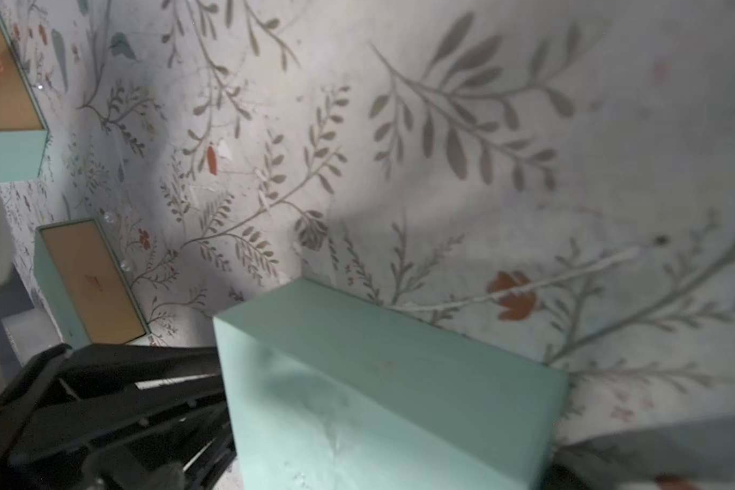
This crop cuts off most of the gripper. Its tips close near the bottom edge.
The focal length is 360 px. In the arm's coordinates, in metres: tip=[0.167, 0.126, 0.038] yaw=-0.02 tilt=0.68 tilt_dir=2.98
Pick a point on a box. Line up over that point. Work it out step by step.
Box: pixel (2, 125)
Spot straight below the gripper: (366, 487)
Gap right in the picture ~ -0.334 m
Gap up in the picture ~ 0.083 m
Picture right, in the arm's axes = (cos(yaw), sin(yaw)) = (cos(-0.02), sin(-0.02)) = (1.000, -0.020)
Picture up, in the arm's axes = (-sin(yaw), cos(yaw)) = (0.020, 1.000)
Move = gap right * picture right + gap up * picture up = -0.334 * (1.000, -0.020) + 0.083 * (0.020, 1.000) = (-0.332, 0.090) m
Target = tip + move = (0.167, 0.126) + (-0.332, 0.090) = (-0.165, 0.216) m
Distance to move = sqrt((-0.332)**2 + 0.090**2) = 0.344 m
Lined up already (within 0.02 m)? 0.344 >= 0.02, so no
